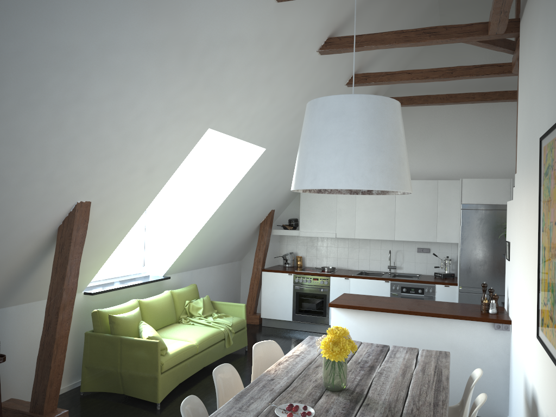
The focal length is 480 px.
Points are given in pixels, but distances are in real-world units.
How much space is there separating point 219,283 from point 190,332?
239 cm

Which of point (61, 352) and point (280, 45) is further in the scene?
point (280, 45)

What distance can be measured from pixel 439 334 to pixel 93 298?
3.52 metres

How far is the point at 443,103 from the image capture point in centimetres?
708

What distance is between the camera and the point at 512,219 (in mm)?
4409

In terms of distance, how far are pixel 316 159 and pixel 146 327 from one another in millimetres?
3007

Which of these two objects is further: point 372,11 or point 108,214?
point 372,11

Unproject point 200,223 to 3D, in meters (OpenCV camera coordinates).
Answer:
(-0.99, 0.19, 6.10)

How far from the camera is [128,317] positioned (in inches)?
188

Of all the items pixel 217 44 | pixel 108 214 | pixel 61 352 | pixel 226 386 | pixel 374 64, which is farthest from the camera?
pixel 374 64

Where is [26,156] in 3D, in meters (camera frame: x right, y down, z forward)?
(-1.59, -0.33, 3.04)

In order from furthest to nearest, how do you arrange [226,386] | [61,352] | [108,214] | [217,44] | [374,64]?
[374,64], [108,214], [61,352], [217,44], [226,386]

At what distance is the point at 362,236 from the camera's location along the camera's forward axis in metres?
7.39

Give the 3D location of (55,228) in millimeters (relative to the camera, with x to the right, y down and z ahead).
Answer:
(-1764, 161, 3811)

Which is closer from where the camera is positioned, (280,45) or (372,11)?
(280,45)

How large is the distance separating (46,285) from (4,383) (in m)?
0.86

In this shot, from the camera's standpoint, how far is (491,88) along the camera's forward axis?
7229 mm

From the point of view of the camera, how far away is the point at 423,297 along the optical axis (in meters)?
6.75

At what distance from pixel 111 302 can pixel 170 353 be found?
1132 millimetres

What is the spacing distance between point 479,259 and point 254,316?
3.53 metres

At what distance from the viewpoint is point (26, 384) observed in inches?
169

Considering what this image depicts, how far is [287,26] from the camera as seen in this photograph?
421 cm

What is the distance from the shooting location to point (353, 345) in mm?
2810
